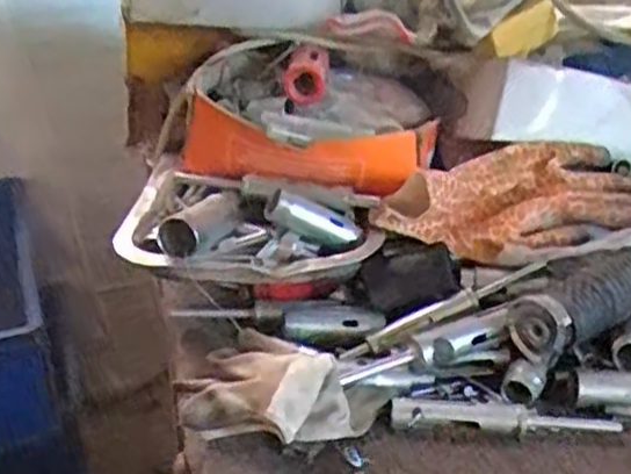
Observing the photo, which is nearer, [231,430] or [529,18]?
[231,430]

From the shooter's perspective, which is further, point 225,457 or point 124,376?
point 124,376

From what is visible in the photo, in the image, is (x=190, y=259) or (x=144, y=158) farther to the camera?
(x=144, y=158)

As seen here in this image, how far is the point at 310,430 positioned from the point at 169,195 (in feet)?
0.79

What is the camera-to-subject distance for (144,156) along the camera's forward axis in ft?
2.49

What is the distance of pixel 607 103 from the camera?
0.63 meters

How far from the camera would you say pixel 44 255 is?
115.1cm

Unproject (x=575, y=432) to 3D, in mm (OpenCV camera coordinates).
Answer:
(157, 118, 472)

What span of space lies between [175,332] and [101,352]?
788 mm

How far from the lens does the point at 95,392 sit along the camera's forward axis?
1316 millimetres

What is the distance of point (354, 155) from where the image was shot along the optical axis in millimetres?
579

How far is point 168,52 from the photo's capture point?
0.69 m

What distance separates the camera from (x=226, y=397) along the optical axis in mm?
447

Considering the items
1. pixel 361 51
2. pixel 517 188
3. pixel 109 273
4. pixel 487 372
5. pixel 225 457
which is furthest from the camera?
pixel 109 273

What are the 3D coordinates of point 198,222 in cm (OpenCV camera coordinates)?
(-7.9, -1.0, 54.5)

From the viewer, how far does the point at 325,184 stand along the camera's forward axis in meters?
0.58

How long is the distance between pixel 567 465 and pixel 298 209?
235 mm

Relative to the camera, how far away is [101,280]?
4.018ft

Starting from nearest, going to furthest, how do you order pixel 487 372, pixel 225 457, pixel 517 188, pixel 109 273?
pixel 225 457
pixel 487 372
pixel 517 188
pixel 109 273

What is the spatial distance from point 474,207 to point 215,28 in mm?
281

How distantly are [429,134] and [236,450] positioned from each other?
291 mm

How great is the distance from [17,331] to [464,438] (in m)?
0.52

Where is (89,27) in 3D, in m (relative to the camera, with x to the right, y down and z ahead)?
(-0.288, -0.268, 1.029)
